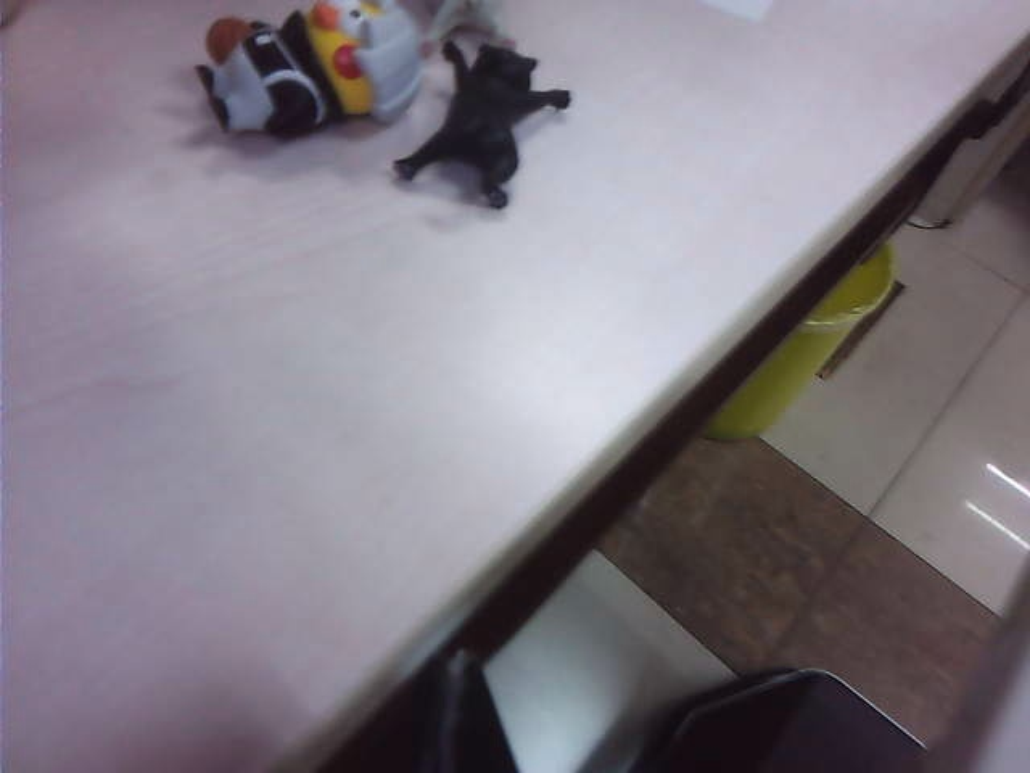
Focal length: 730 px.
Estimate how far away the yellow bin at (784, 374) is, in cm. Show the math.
Physical size ≈ 32.2 cm
Opposite edges: (725, 438), (892, 260)
Apparent size = √((892 − 725)² + (438 − 260)²) = 244 px
Depth = focal length × physical size / apparent size = 730 × 32.2 / 244 = 96.3 cm
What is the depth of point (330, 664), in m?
0.140
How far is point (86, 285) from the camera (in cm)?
18.4
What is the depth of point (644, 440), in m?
0.196
